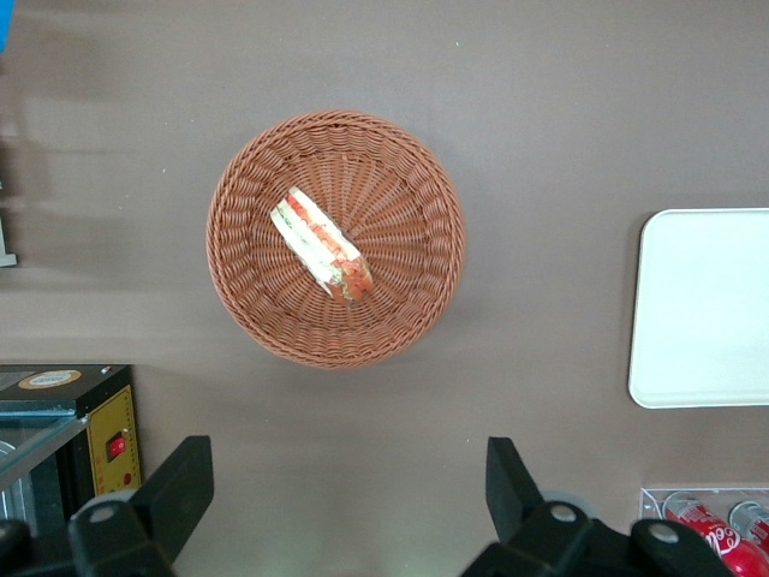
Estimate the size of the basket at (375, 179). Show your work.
Physical size ≈ 29.1 cm
Edge pixels: (207, 239), (464, 239)
Size in pixels = 464 - 207 = 257 px
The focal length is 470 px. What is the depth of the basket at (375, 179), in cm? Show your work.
Depth = focal length * physical size / size in pixels = 470 * 29.1 / 257 = 53.2 cm
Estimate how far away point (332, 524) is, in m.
0.657
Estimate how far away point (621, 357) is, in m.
0.621
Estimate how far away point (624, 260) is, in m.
0.597
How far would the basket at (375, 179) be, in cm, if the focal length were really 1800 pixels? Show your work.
Depth = focal length * physical size / size in pixels = 1800 * 29.1 / 257 = 203.8 cm
